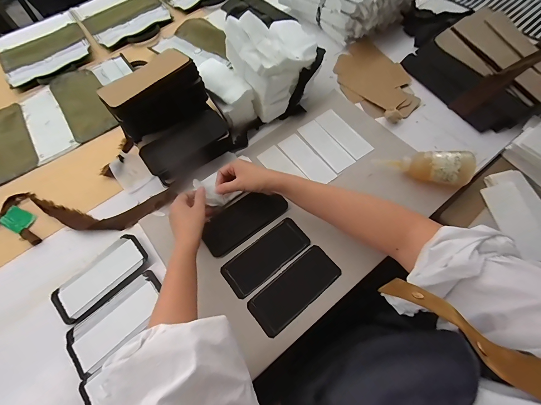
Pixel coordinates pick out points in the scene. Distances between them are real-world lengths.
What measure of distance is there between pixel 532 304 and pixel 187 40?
0.895 metres

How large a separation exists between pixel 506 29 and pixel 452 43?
9.4 centimetres

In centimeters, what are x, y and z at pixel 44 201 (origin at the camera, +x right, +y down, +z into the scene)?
(-48.2, -0.2, 54.3)

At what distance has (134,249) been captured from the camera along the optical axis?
47.9cm

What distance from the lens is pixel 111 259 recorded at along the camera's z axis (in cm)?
47.8

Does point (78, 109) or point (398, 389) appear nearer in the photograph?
point (398, 389)

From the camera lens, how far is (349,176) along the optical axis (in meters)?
0.536

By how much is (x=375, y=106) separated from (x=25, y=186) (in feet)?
2.649

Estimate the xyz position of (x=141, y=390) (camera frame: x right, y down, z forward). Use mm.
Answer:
(-127, 186, 250)

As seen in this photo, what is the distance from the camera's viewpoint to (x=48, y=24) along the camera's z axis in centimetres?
79.0

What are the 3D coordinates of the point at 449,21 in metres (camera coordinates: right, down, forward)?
(0.458, -0.463, 0.650)

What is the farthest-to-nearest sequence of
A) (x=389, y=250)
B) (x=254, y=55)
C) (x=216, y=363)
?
(x=254, y=55), (x=389, y=250), (x=216, y=363)

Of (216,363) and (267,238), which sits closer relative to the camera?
(216,363)

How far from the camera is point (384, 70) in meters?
0.622

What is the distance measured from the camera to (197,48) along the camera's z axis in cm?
71.3

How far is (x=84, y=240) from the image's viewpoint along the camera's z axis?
0.502 meters

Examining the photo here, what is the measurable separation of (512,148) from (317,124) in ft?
1.270

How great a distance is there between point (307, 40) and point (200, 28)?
0.396 meters

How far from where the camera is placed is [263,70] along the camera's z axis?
0.483m

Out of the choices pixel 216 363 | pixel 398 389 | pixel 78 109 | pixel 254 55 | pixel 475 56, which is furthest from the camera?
pixel 78 109

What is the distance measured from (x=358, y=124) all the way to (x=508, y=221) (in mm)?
339

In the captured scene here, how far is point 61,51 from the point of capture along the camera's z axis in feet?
2.400

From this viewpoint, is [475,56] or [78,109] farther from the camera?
[78,109]
